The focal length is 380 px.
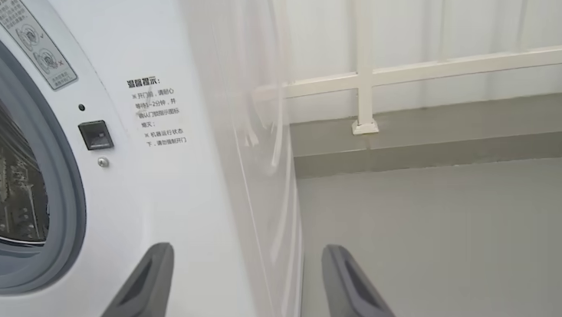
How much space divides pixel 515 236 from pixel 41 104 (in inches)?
31.34

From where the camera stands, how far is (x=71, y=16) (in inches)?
8.25

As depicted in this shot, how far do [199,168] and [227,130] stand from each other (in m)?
0.033

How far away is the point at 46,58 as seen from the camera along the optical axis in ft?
0.790

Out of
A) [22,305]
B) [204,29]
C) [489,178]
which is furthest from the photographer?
[489,178]

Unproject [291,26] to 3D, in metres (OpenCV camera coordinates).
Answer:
(0.025, -0.314, 0.937)

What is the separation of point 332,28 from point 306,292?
0.614 meters

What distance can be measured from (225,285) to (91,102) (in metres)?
0.175

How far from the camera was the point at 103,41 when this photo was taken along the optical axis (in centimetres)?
21.5

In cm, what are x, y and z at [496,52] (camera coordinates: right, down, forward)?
(50.8, -24.8, 96.0)

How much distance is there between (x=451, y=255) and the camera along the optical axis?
2.341ft

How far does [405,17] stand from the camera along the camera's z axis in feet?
3.039

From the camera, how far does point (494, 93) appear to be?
1062mm

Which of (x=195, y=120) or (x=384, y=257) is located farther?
(x=384, y=257)

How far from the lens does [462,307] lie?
60.8cm

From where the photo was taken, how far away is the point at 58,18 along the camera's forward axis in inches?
8.36

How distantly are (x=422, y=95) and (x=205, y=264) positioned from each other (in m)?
0.935

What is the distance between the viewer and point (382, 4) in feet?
3.001

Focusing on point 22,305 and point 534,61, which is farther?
point 534,61

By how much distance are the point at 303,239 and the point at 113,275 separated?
49.6 cm

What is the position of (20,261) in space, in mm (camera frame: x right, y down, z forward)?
(-278, 109, 359)

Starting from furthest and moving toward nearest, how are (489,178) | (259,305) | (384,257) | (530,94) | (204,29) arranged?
1. (530,94)
2. (489,178)
3. (384,257)
4. (259,305)
5. (204,29)
